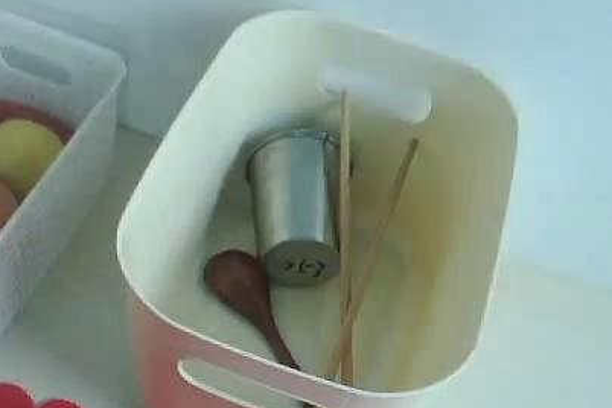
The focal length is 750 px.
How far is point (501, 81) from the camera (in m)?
0.455
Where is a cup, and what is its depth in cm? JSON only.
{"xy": [293, 206], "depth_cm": 47.9}
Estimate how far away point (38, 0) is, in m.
0.527
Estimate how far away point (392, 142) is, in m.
0.507
